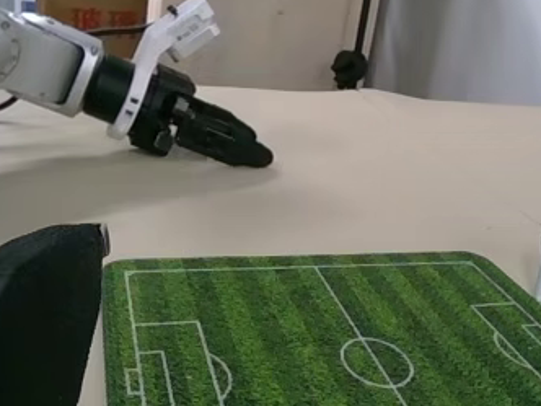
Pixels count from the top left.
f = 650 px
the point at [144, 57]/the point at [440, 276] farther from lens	the point at [144, 57]
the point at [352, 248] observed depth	391 mm
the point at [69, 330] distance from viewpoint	88 mm
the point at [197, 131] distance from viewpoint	476 mm
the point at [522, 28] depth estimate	1092 mm
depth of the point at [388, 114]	717 mm
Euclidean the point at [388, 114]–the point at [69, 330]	659 mm
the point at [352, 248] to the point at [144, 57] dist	208 mm
